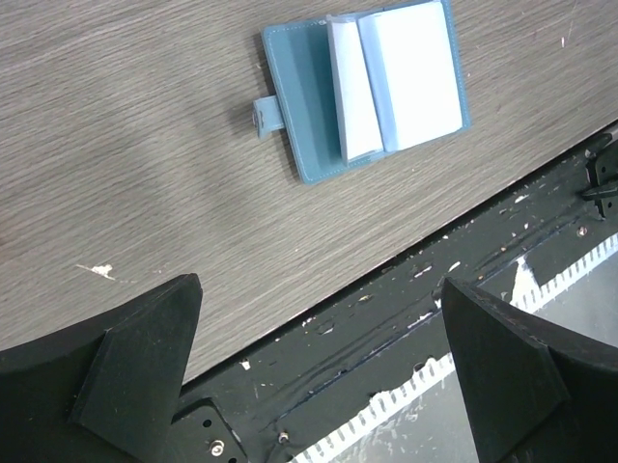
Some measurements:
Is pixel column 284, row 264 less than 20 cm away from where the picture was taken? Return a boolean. false
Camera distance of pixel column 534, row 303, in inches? 16.1 in from the camera.
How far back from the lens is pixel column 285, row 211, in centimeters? It's roughly 30.3 cm from the lens.
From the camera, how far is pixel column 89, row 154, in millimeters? About 254 mm from the camera.
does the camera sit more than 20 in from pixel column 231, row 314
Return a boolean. false
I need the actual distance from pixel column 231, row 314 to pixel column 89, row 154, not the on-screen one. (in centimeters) About 13.9 cm apart.
